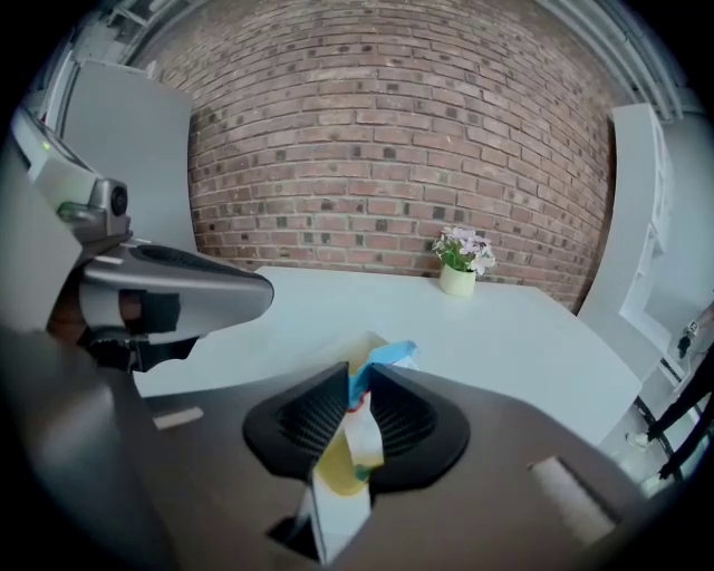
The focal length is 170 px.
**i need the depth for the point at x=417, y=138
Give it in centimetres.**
Roughly 41.1 centimetres from the viewpoint.

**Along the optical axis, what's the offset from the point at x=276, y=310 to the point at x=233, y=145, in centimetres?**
By about 5.8 centimetres.

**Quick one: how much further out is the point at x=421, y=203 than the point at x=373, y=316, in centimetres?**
The point at x=421, y=203 is 12.5 centimetres farther back.

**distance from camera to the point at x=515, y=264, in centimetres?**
I'd estimate 55.2 centimetres.

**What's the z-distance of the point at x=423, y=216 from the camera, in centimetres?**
Looks like 51.7 centimetres.

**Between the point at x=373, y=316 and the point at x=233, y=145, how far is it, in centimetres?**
About 76.2 centimetres apart.

